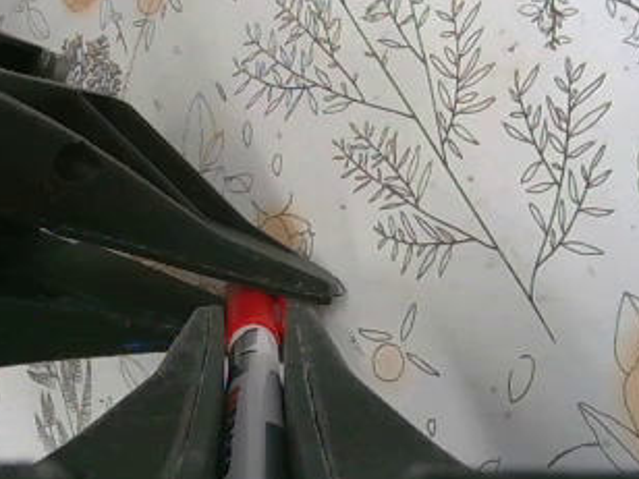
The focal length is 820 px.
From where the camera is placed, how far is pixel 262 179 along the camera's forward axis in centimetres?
23.2

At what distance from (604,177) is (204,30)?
0.135 m

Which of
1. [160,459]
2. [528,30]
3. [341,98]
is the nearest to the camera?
[160,459]

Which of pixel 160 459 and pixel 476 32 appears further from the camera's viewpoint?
pixel 476 32

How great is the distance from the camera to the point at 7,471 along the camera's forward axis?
35 millimetres

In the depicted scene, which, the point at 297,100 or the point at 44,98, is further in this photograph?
the point at 297,100

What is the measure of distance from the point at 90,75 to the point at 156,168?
0.310 feet

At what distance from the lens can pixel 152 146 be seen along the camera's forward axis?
0.212 meters

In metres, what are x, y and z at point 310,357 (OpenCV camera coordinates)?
(-0.002, 0.017, 0.120)

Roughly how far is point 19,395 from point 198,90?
0.131 m

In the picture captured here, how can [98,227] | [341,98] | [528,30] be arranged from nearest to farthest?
[98,227]
[528,30]
[341,98]

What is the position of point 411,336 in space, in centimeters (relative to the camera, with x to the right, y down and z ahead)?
(2.2, 2.3, 19.8)

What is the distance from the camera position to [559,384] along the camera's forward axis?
6.93 inches

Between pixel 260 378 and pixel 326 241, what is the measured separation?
89mm

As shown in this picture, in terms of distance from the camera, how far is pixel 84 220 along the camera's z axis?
16.1 cm

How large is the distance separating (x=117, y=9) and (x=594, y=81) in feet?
0.569

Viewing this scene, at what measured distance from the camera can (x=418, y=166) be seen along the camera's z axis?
20.2 cm

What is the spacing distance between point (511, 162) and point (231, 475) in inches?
4.44

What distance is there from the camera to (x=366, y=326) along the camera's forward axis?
0.676 feet

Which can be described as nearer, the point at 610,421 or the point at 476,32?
the point at 610,421

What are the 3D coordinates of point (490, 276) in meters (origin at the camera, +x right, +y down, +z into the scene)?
(0.038, 0.008, 0.188)

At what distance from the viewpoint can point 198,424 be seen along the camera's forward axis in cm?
9.4

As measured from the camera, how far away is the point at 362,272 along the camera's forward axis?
0.209m
